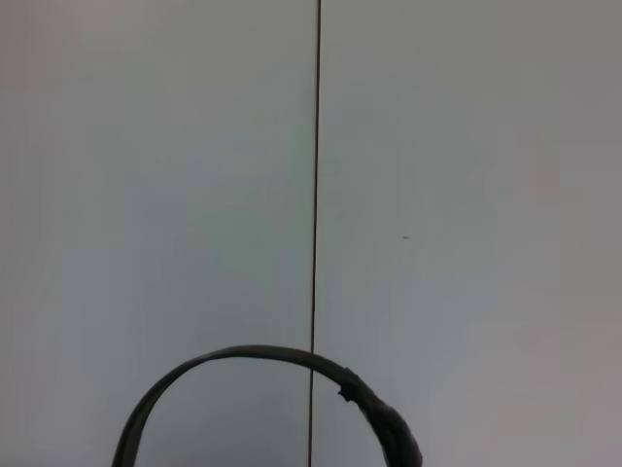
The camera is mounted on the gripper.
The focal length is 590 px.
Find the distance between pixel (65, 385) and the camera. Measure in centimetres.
I'd say 49.9 cm.

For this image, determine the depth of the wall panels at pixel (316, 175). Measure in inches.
19.2 in.

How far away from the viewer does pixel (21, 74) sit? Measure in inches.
About 20.1 in from the camera.

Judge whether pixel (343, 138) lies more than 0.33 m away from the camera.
yes

